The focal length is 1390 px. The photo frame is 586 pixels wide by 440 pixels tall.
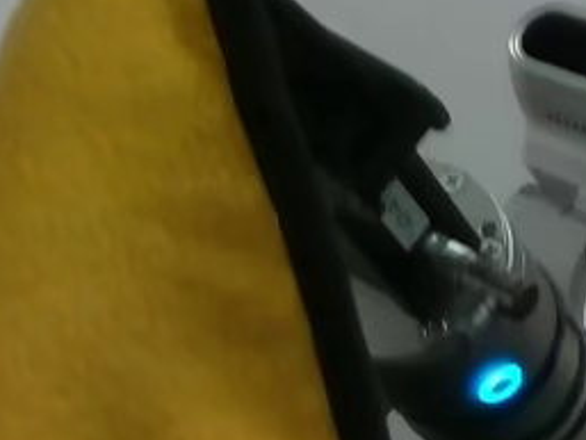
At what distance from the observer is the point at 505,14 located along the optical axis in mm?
925

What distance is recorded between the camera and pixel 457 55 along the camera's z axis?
923 mm

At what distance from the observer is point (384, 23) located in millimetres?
930

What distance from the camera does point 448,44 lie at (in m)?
0.925
